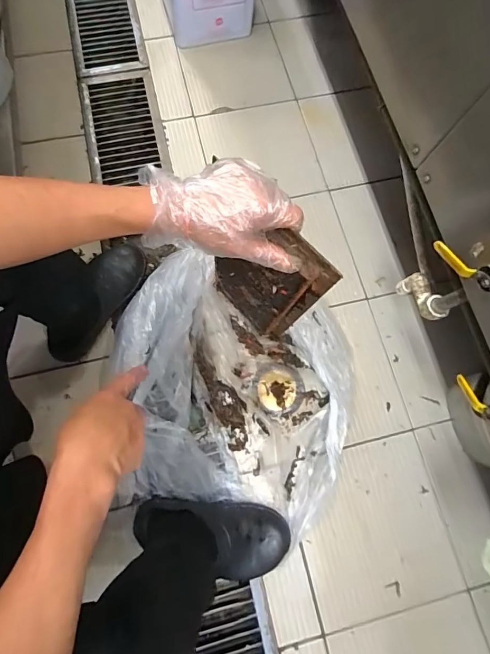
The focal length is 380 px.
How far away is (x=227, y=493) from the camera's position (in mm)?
847

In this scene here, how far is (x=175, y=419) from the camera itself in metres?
0.840

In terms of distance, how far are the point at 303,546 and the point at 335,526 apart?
7.5cm

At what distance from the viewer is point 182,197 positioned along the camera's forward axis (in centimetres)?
38.0

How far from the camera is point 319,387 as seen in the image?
0.909 meters

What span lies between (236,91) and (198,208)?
3.211ft

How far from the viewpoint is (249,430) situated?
0.868 metres

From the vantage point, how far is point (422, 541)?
872 mm

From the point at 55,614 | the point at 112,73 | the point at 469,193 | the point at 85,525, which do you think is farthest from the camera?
the point at 112,73

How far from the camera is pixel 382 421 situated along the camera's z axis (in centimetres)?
91.1

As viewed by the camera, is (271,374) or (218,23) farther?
(218,23)

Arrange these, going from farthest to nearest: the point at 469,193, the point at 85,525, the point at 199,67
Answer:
1. the point at 199,67
2. the point at 469,193
3. the point at 85,525

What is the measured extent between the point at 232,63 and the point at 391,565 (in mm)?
1354

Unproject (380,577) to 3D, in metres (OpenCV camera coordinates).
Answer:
(0.265, 0.483, 0.855)

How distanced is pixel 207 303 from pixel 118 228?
1.626 ft

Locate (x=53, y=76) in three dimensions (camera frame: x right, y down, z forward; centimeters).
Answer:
(-57.0, -74.5, 102.3)

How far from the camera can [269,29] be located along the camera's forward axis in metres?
1.107

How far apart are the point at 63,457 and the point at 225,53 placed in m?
1.215

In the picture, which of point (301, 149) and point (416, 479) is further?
point (301, 149)

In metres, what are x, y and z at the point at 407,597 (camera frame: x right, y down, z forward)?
(0.314, 0.516, 0.851)

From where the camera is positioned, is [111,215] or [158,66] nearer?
[111,215]

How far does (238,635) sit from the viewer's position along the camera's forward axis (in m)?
0.824

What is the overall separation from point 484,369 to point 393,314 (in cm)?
23.7
